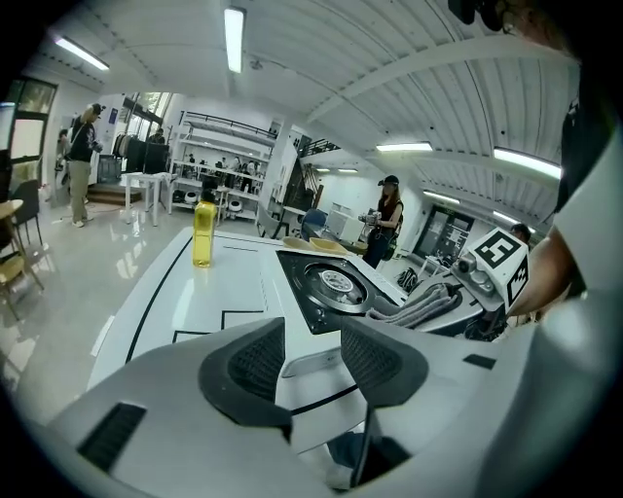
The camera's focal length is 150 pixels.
Identify the one closer to the camera: pixel (445,266) or pixel (408,320). -> pixel (408,320)
From the camera, how far is pixel (299,117)? No need to be exact. -> 299 cm
Would pixel (336,185) be farther from the viewpoint than pixel (352,222)? (yes/no) -> yes
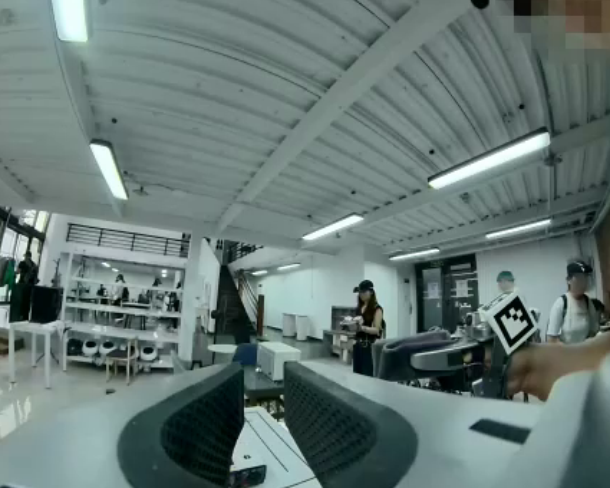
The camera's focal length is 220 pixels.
Identify the one closer to the camera: pixel (249,356) or pixel (168,210). -> pixel (249,356)
From the camera, how far is pixel (65,329)? No need to be exact. -> 172 cm
Would pixel (198,211) be farther from the viewpoint than pixel (444,276)? (yes/no) -> no
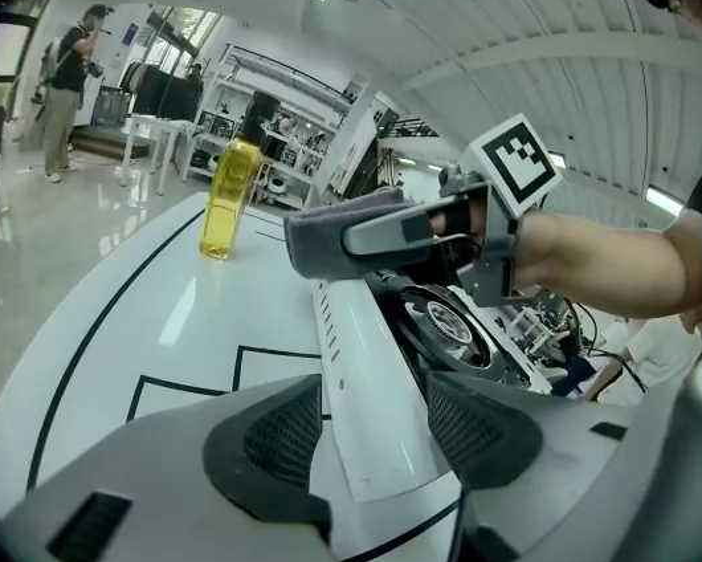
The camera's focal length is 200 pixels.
Identify the one closer to the camera: pixel (488,236) or pixel (237,261). -> pixel (488,236)
From the camera, how far is pixel (209,375)? No need to be exact. -> 14 cm
Would pixel (245,172) be farther from the viewpoint than pixel (514,265)? (yes/no) -> yes
